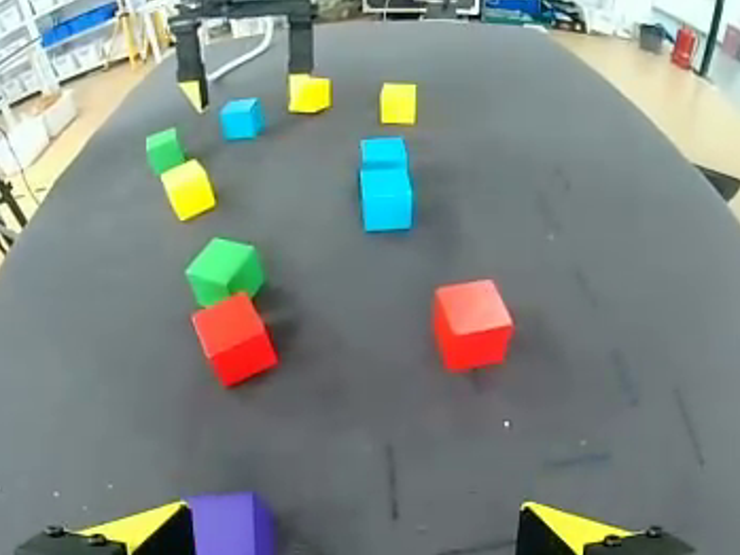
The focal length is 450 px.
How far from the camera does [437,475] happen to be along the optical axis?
179 mm

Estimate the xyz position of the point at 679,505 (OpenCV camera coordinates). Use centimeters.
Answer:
(15.0, 10.2, 15.6)

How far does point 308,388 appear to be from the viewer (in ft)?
0.70

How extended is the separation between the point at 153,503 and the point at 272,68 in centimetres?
54.3

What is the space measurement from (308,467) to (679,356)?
0.22 m

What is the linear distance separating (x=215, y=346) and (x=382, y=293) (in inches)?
3.94

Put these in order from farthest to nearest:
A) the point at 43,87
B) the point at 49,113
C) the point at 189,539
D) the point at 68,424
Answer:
the point at 43,87 → the point at 49,113 → the point at 68,424 → the point at 189,539

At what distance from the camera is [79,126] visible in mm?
2601

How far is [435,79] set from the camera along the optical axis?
48.8 centimetres

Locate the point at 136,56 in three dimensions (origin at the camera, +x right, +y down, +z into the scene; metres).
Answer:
(-2.190, -2.236, 3.521)

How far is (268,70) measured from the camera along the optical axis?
544mm

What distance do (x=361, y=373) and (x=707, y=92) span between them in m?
4.17

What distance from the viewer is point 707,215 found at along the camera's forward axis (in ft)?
1.02

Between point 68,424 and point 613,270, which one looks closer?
point 68,424

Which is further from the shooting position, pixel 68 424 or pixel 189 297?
pixel 189 297

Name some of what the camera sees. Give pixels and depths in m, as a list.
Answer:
- purple cube (232, 534): 0.135 m

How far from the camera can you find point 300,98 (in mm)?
405

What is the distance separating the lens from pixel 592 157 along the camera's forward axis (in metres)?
0.36
